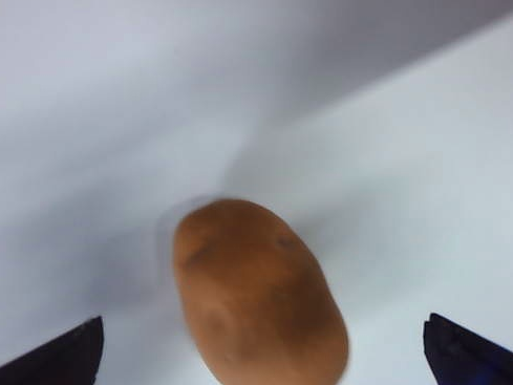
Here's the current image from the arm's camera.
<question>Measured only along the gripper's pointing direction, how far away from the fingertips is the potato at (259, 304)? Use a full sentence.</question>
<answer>Ignoring sideways offset, the potato at (259, 304) is ahead of the fingertips along the approach axis by 3.1 cm.</answer>
